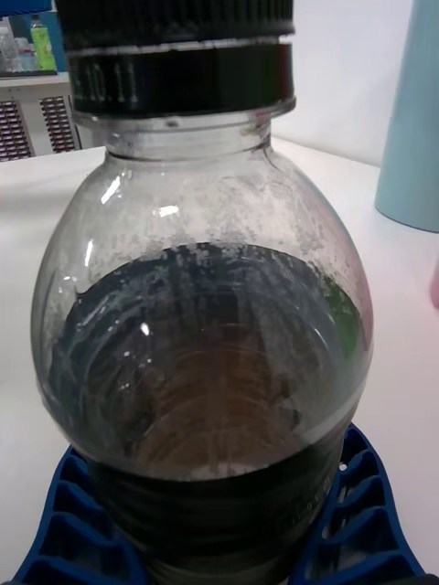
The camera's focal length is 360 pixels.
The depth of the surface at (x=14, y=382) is 0.228 m.
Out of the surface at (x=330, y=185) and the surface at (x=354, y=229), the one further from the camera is the surface at (x=330, y=185).
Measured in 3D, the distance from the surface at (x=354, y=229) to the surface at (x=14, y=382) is 0.352 m.
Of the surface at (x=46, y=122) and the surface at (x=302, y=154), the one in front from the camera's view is the surface at (x=302, y=154).
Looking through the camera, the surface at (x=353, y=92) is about 0.597 m away.
